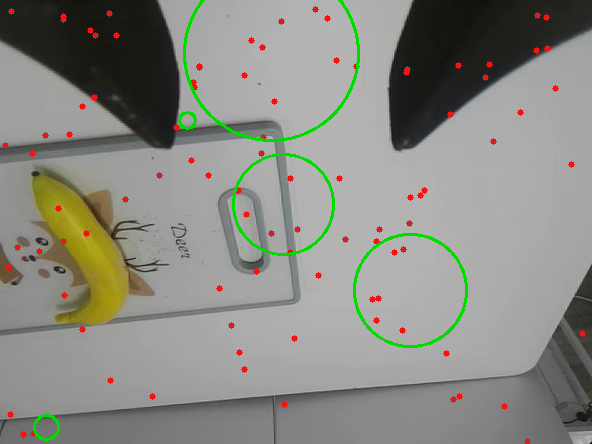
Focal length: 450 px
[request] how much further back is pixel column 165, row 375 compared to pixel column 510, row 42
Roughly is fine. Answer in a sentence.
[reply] The depth of pixel column 165, row 375 exceeds that of pixel column 510, row 42 by 0.55 meters.
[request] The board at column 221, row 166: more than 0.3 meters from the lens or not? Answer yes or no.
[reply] yes
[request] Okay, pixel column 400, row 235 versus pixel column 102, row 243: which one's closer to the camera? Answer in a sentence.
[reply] In this photo, of pixel column 400, row 235 and pixel column 102, row 243, the one closer to the camera is pixel column 102, row 243.
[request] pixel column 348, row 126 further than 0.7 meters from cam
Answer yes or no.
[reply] no
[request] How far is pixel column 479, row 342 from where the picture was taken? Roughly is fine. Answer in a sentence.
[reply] The camera sees pixel column 479, row 342 at a depth of 0.62 meters.
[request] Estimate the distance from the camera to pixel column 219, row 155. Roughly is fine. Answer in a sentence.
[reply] The camera is separated from pixel column 219, row 155 by 0.39 meters.
